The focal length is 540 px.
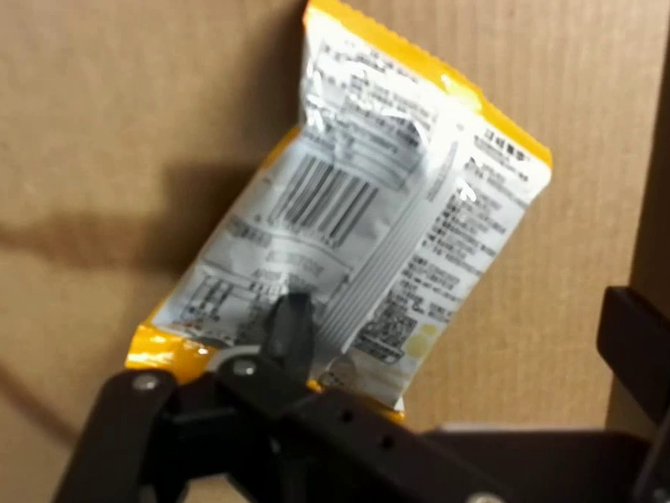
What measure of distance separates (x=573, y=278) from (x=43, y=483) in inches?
7.50

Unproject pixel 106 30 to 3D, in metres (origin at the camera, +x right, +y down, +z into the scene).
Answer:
(-0.050, -0.049, 0.122)

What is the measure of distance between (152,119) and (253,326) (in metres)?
0.058

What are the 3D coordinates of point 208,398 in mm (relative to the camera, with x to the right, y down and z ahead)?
(-26, 30, 113)

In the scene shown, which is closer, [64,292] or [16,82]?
[16,82]

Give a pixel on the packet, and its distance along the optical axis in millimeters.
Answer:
(389, 201), 139 millimeters

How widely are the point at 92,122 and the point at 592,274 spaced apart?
0.182 metres

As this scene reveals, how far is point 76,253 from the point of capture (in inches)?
5.43

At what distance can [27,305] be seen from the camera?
0.138 metres

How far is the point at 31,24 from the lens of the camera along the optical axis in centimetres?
11.7

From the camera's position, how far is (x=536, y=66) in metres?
0.165

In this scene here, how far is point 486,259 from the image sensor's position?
154 millimetres

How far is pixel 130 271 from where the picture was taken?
0.144 meters

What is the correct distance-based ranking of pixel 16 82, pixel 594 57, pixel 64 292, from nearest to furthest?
1. pixel 16 82
2. pixel 64 292
3. pixel 594 57

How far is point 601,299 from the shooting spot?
0.717ft

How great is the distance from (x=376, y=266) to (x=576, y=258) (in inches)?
3.91

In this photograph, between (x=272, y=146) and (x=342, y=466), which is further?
(x=272, y=146)

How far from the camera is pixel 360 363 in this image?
0.529 ft
